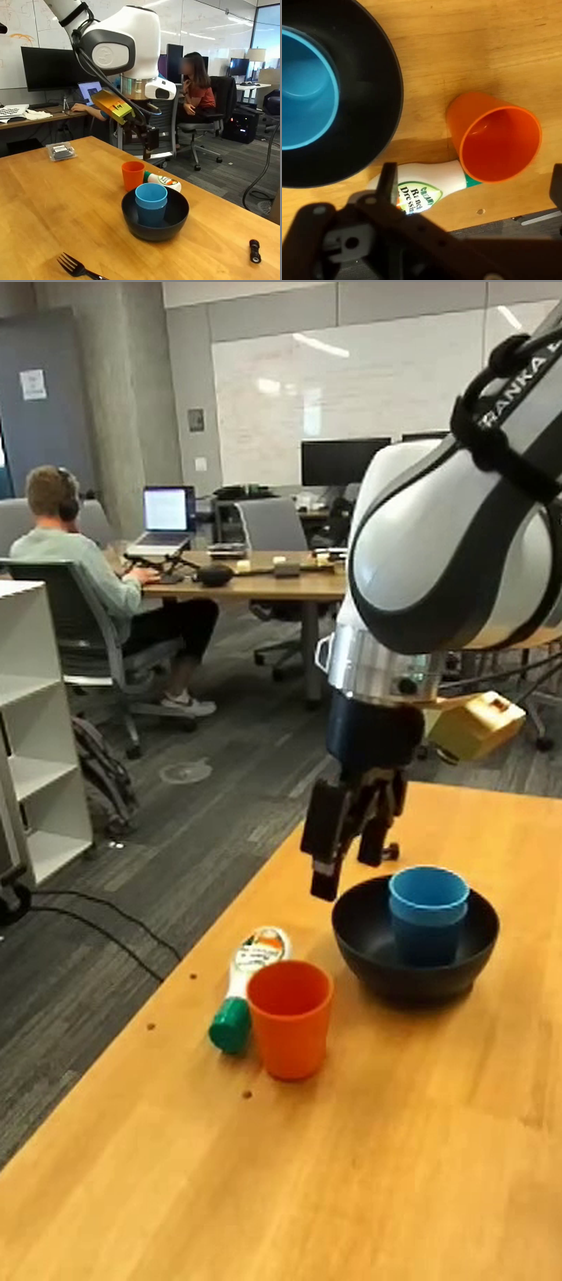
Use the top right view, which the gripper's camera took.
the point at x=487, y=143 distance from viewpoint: 32 centimetres
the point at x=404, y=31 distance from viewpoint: 28 centimetres
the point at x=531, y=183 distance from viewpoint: 39 centimetres
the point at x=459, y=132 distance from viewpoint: 26 centimetres
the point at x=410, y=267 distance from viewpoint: 10 centimetres
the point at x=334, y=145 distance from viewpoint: 28 centimetres
